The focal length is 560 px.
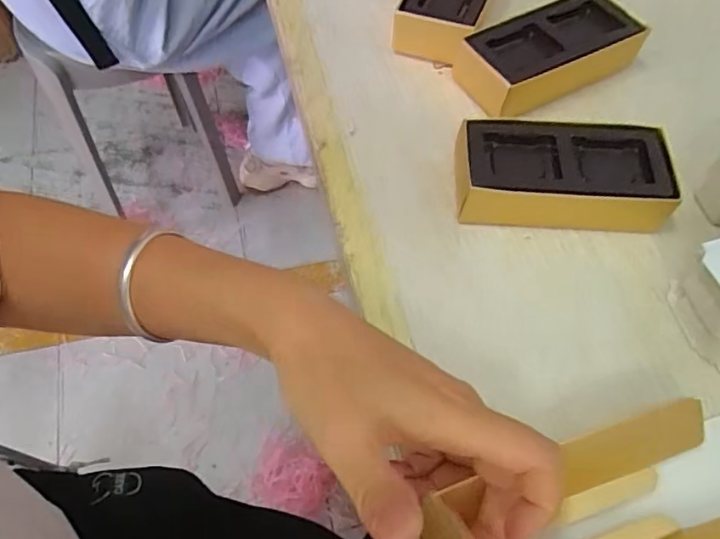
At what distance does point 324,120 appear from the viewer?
39.0 centimetres

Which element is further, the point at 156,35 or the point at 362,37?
the point at 156,35

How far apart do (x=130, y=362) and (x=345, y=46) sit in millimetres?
814

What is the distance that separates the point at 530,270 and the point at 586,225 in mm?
42

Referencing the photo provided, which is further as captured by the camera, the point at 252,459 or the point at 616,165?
the point at 252,459

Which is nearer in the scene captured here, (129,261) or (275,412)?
(129,261)

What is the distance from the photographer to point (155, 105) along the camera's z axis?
1398 mm

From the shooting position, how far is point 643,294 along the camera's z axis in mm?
322

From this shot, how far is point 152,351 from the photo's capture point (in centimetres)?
102.8

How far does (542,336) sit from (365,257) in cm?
10.5

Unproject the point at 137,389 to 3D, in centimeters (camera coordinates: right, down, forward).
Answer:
(-43.0, 23.1, 103.2)

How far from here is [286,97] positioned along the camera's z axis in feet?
3.317

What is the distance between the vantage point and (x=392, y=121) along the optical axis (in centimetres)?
39.1

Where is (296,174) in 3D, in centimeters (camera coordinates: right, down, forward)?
(-14.3, -20.4, 123.1)

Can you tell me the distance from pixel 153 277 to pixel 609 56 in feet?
1.053

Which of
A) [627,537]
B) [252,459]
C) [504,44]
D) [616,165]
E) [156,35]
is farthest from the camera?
[252,459]

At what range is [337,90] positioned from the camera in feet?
1.348

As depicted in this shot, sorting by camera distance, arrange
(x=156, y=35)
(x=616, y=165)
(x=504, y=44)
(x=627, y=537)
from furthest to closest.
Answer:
(x=156, y=35)
(x=504, y=44)
(x=616, y=165)
(x=627, y=537)

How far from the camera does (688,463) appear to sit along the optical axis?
27.3cm

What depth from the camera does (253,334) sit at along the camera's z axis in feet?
0.754

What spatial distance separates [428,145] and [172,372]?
2.669 ft

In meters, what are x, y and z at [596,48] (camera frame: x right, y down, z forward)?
(0.149, -0.139, 0.383)

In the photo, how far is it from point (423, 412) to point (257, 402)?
86.5 cm
